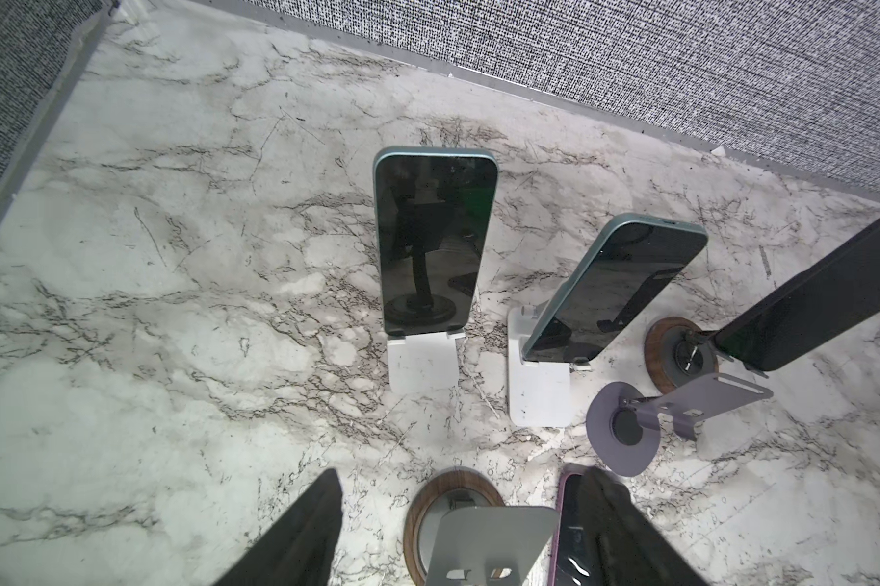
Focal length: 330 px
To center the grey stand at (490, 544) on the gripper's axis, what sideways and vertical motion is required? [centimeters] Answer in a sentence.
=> The sideways and vertical offset from the gripper's axis to the grey stand at (490, 544) is 2.0 cm to the right and 11.9 cm down.
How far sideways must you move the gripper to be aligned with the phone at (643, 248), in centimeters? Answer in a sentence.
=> The side offset from the fingertips to the phone at (643, 248) works out to 11.3 cm to the right.
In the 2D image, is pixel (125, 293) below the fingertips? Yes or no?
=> No.
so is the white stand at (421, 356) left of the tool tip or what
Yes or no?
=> Yes
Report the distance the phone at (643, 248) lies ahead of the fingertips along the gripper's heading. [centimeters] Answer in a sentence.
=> Moving straight along its axis, the tool tip reaches the level of the phone at (643, 248) after 12.7 cm.
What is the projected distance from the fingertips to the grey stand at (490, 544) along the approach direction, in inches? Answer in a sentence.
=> For the fingertips to be even with the grey stand at (490, 544), the arm must advance 1.9 in.
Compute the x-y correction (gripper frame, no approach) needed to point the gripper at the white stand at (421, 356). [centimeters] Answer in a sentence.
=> The in-plane displacement from the gripper axis to the white stand at (421, 356) amounts to 3.2 cm to the left and 9.8 cm down.
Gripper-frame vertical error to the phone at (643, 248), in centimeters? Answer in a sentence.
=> In gripper coordinates, the vertical correction needed to align with the phone at (643, 248) is 2.3 cm up.
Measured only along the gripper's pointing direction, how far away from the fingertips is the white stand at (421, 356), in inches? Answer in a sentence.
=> Only counting the approach direction, the white stand at (421, 356) is forward of the fingertip plane by 7.5 in.
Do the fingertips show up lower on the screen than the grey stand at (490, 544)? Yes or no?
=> No.
